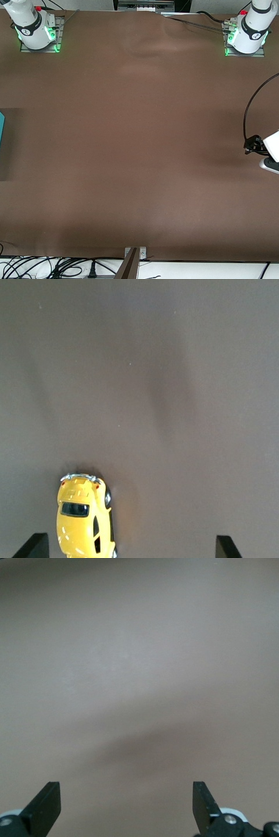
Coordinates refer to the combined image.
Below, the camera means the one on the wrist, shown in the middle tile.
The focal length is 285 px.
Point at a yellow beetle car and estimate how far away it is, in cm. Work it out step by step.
Pixel: (86, 522)
Edge pixels: (57, 526), (111, 520)
Size in pixels = √((111 − 57)² + (526 − 520)²) = 54 px
True size ≈ 5.0 cm
Depth = focal length × true size ÷ size in pixels = 285 × 5.0 ÷ 54 = 26.4 cm
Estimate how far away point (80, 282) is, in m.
0.200
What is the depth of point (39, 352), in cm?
22.7
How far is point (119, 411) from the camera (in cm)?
23.2
